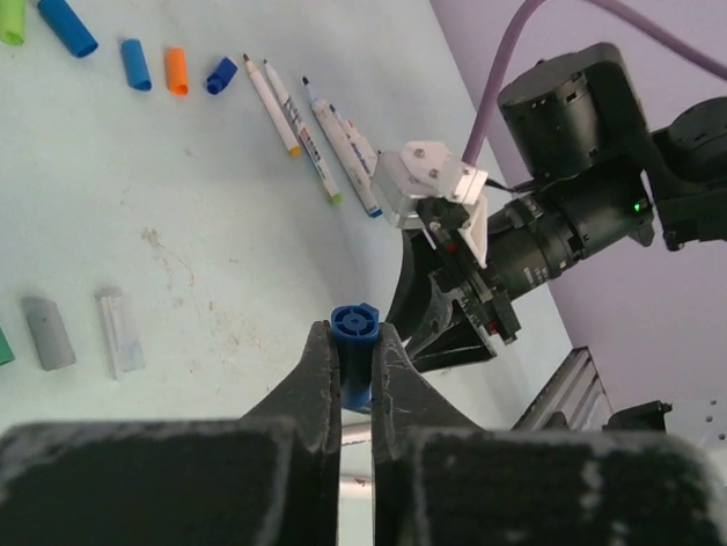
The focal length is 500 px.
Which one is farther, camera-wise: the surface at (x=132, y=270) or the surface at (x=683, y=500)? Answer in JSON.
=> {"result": "surface at (x=132, y=270)"}
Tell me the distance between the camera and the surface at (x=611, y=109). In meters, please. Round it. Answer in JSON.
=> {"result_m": 0.27}
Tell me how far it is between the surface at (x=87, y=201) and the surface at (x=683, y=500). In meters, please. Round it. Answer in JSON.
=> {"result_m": 0.29}
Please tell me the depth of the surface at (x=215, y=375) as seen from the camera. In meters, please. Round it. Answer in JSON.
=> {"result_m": 0.29}
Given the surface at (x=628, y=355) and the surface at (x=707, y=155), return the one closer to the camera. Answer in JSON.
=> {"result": "surface at (x=707, y=155)"}
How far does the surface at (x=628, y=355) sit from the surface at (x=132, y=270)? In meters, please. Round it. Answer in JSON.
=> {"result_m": 0.73}
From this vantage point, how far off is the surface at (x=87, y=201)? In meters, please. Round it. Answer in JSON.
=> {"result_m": 0.26}
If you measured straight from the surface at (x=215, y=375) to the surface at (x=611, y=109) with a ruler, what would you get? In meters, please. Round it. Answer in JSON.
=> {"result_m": 0.26}
